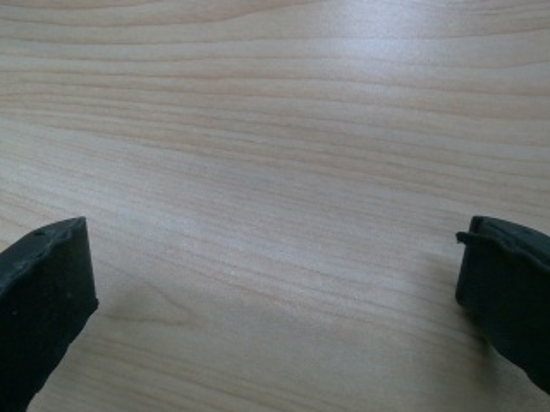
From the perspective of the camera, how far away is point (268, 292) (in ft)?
0.331

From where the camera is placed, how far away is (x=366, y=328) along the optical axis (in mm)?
97

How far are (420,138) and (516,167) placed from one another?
1.14 inches

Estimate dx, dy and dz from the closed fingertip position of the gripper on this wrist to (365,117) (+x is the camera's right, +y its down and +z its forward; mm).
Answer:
(31, -36, 15)

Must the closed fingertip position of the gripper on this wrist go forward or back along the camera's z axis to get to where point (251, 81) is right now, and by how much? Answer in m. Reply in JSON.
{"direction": "forward", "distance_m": 0.022}

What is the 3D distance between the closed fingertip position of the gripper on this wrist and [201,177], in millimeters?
27

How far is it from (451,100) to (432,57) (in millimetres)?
20

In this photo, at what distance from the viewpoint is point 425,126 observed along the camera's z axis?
0.413 ft

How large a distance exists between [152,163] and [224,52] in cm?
5.4

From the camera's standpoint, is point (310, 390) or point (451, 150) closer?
point (310, 390)

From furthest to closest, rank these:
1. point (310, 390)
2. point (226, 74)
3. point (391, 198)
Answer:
1. point (226, 74)
2. point (391, 198)
3. point (310, 390)

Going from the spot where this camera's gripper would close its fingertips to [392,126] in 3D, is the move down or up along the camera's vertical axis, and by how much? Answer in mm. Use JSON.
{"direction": "up", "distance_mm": 33}

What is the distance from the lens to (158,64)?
0.138 meters

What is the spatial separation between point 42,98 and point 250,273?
0.335 ft

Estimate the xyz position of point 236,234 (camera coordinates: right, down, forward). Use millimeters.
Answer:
(-11, 8, 108)

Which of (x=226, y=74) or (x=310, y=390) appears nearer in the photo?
(x=310, y=390)

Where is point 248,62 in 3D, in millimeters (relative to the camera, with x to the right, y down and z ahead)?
(-10, -53, 138)

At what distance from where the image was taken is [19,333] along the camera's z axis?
0.058m

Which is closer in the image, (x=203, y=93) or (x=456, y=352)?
(x=456, y=352)

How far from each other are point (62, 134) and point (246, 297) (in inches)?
3.37

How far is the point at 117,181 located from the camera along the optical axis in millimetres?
115

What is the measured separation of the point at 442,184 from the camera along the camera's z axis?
11.6cm

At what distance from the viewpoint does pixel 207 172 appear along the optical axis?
0.117 meters

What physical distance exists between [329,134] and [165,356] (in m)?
0.083

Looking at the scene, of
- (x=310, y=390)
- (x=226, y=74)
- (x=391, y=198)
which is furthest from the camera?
(x=226, y=74)

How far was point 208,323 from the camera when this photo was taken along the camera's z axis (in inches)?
3.82

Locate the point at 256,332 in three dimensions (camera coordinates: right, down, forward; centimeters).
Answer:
(-0.5, 3.3, 9.6)
